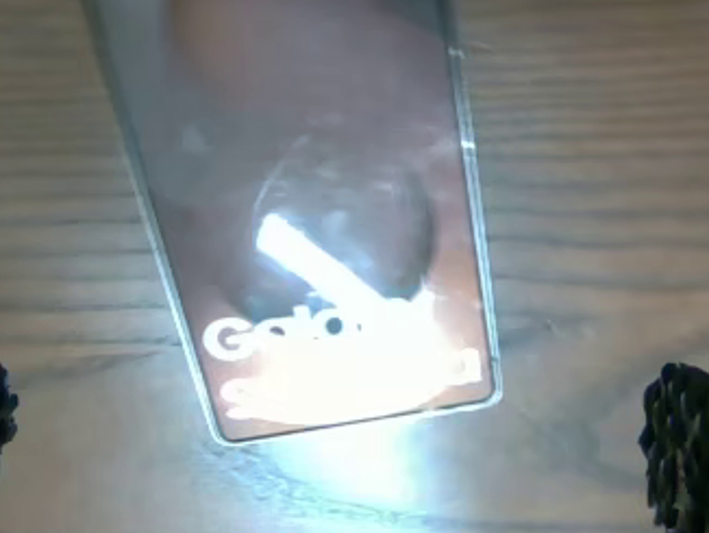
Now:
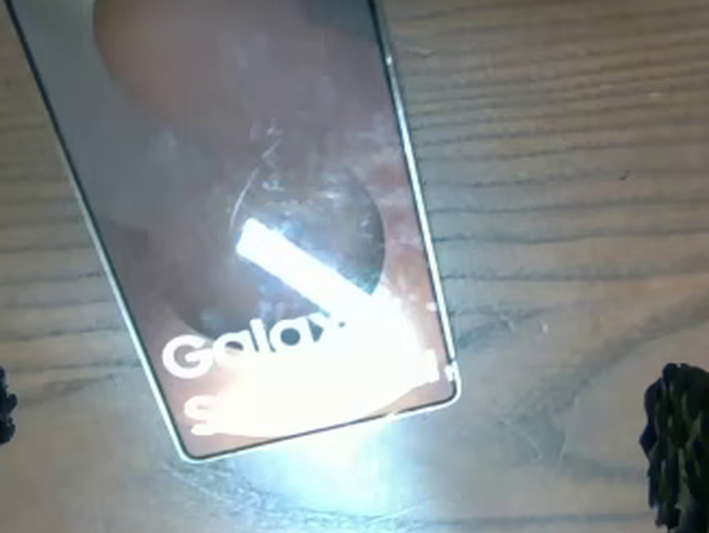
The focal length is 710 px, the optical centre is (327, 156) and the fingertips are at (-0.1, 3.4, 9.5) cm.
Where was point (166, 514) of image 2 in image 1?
[194, 494]
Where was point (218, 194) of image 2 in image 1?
[271, 178]
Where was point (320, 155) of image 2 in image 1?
[378, 145]
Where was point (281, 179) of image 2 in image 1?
[337, 167]
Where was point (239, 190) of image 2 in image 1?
[293, 176]
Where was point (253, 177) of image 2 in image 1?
[309, 163]
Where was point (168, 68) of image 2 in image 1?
[233, 48]
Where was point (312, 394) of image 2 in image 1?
[351, 385]
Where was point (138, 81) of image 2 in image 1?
[202, 58]
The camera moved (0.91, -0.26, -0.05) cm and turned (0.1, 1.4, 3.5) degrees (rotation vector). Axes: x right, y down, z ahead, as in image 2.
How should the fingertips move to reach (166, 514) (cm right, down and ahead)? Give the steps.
In image 1: (194, 494)
Lens distortion: small
With the camera's turn undone = (194, 494) rotated by (-0.1, -1.4, -3.5) degrees = (197, 505)
Parallax in x = 197 - 166 = 31 px
Pixels from centre = 197 - 327 = -130 px
Depth = (focal length * move right - pixels from centre * move ahead) / parallax = (710 * 0.91 - (-130) * (-0.05)) / 31 = (646.1 - 6.5) / 31 = 639.6 / 31 = 20.6 cm
Right of the camera = (x - centre x) * depth / focal length = (166 - 327) * 20.6 / 710 = -4.7 cm
Down from the camera = (y - centre y) * depth / focal length = (514 - 156) * 20.6 / 710 = 10.4 cm
From the fingertips = (right, down, depth) - fingertips = (-4.7, 10.4, 20.6) - (-0.1, 3.4, 9.5) = (-4.6, 7.0, 11.1) cm
Would closing now pinch that exact spot? no
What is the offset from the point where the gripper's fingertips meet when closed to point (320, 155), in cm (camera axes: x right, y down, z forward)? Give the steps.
In image 1: (378, 145)
Lens distortion: small
With the camera's turn undone = (378, 145) rotated by (-0.1, -1.4, -3.5) degrees = (360, 144)
Parallax in x = 360 - 320 = 40 px
Pixels from centre = 360 - 327 = 33 px
Depth = (focal length * move right - pixels from centre * move ahead) / parallax = (710 * 0.91 - 33 * (-0.05)) / 40 = (646.1 - (-1.65)) / 40 = 647.75 / 40 = 16.2 cm
Right of the camera = (x - centre x) * depth / focal length = (320 - 327) * 16.2 / 710 = -0.2 cm
Down from the camera = (y - centre y) * depth / focal length = (155 - 156) * 16.2 / 710 = 0.0 cm
From the fingertips = (right, down, depth) - fingertips = (-0.2, 0.0, 16.2) - (-0.1, 3.4, 9.5) = (-0.1, -3.4, 6.7) cm
Would closing now pinch that exact spot? no
